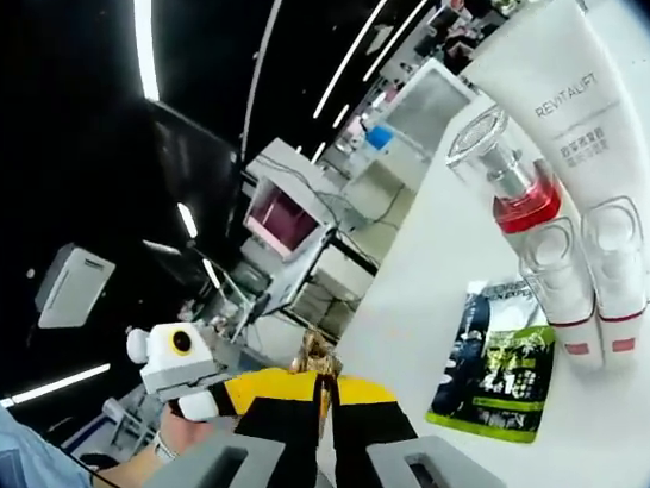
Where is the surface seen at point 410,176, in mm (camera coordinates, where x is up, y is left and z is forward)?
(810, -1010, 2808)

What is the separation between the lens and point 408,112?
0.994 meters

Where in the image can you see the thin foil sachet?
(318, 354)

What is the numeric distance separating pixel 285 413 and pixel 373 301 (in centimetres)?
42.2

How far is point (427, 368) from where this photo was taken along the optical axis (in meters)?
0.232

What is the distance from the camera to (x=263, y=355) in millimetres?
1541

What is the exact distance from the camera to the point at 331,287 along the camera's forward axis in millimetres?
2059

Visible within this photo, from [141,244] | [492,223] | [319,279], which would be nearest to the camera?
[492,223]

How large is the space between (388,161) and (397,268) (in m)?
2.603

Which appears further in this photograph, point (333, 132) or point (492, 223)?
point (333, 132)

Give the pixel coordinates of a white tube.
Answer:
(576, 127)

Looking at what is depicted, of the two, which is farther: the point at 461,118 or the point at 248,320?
the point at 248,320

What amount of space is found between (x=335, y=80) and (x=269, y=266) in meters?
3.979

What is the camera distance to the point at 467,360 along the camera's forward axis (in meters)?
0.190

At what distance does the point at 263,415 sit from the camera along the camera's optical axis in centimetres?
6.3

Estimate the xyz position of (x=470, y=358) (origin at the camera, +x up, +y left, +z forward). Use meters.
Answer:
(-0.105, -0.136, 0.187)

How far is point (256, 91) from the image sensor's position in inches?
114.35

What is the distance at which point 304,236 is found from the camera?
2.545 ft

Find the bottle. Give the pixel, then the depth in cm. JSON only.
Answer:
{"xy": [529, 239], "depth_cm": 8.3}

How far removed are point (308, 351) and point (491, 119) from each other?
16.0cm
